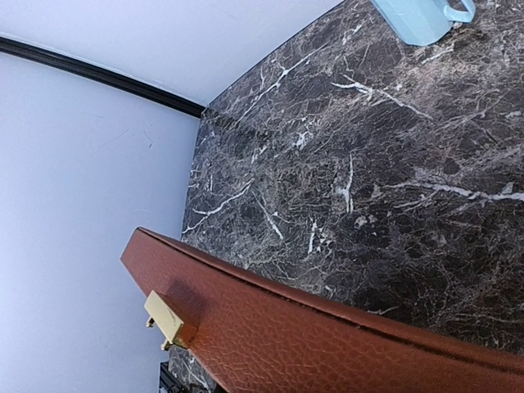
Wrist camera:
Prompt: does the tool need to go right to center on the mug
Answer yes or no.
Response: Yes.

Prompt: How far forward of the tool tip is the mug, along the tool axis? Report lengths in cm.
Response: 21.9

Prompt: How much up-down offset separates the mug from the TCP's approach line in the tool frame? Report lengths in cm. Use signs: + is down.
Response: -15.9

